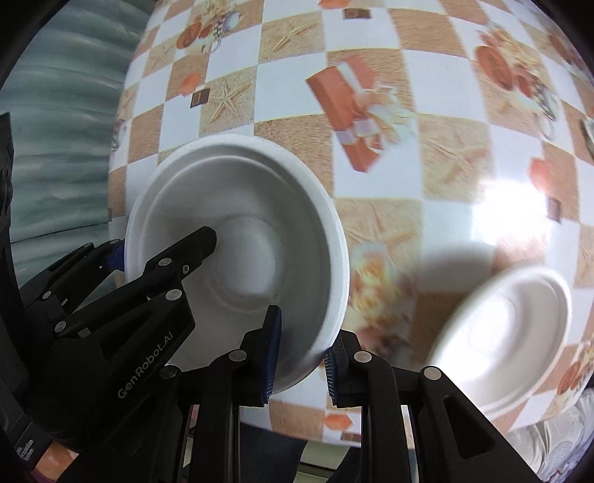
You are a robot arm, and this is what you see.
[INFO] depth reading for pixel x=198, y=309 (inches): 5.3
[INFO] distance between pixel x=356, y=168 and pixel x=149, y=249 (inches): 5.4
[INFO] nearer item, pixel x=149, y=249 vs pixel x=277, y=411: pixel x=149, y=249
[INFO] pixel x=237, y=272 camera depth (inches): 5.1
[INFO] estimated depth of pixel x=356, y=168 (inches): 5.4
